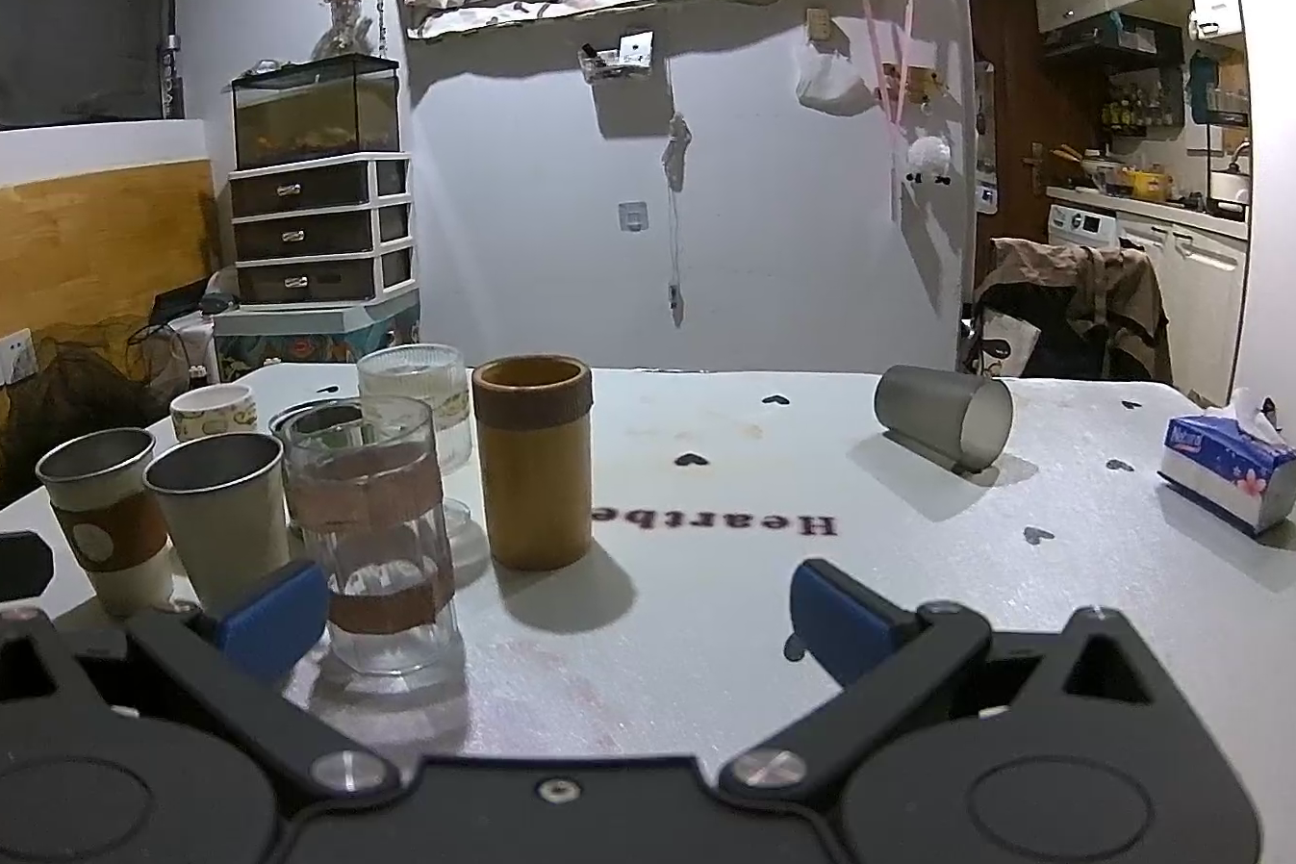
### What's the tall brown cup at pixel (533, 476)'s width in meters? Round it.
Approximately 0.07 metres.

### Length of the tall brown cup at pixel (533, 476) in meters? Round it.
Around 0.14 metres long.

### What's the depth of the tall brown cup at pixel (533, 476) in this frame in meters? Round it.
Looks like 0.42 metres.

